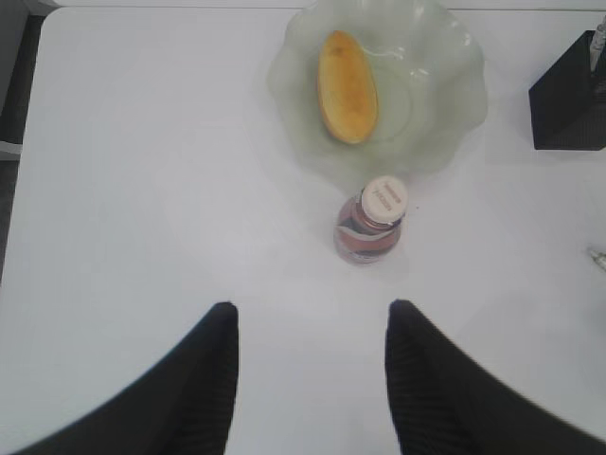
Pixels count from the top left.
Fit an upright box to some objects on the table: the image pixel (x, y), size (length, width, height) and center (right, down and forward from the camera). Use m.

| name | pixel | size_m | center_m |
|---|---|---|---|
| plastic bottle | [368, 226] | [0.046, 0.046, 0.166] | [0.051, 0.006, 0.400] |

